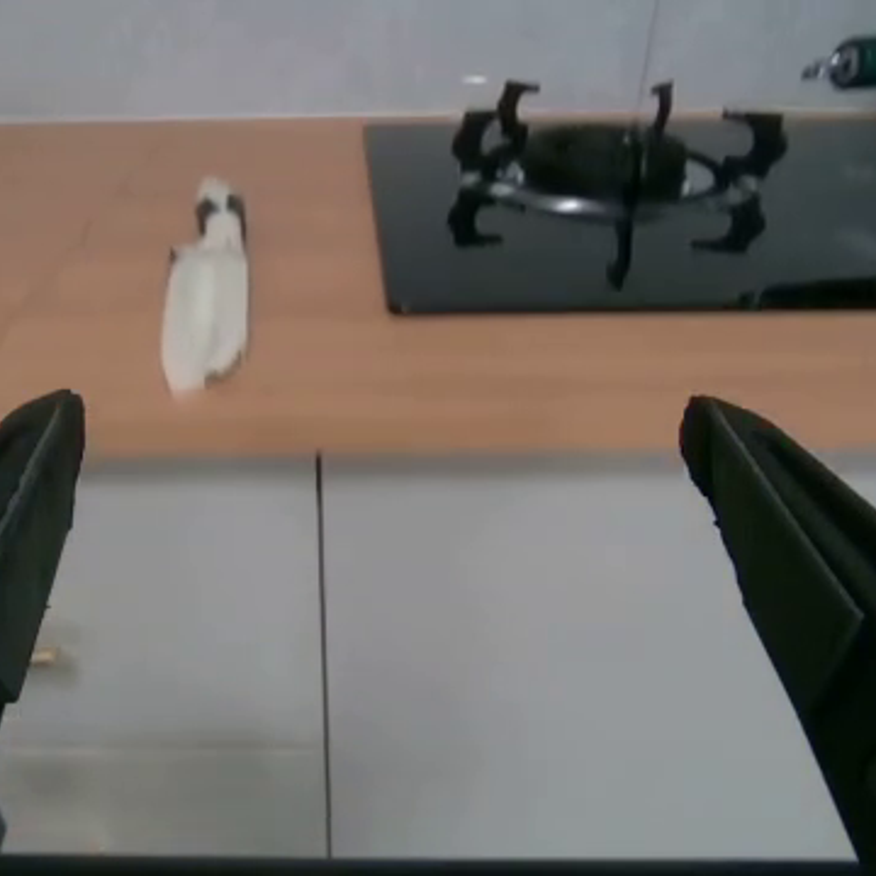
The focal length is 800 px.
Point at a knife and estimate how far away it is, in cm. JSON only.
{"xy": [205, 298], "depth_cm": 41.0}
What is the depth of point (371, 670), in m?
0.454
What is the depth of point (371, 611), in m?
0.422
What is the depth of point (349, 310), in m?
0.424
